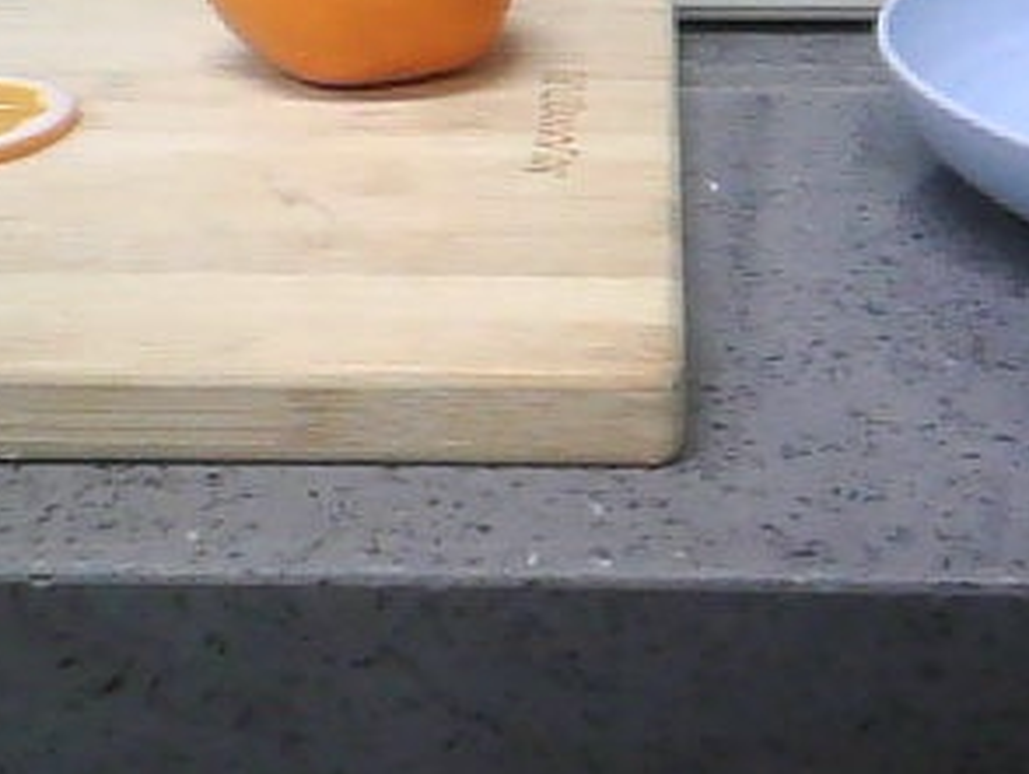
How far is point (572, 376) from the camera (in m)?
0.269
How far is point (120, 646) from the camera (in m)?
0.250
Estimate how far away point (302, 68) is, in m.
0.380
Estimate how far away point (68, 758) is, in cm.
25.9
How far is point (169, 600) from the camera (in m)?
0.247
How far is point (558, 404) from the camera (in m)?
0.267
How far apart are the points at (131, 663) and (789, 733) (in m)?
0.097
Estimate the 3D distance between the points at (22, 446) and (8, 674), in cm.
3.7
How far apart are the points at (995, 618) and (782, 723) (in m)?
0.035
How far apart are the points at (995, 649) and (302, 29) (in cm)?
20.8
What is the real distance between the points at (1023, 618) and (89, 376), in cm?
14.5
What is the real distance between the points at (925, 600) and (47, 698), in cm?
13.0
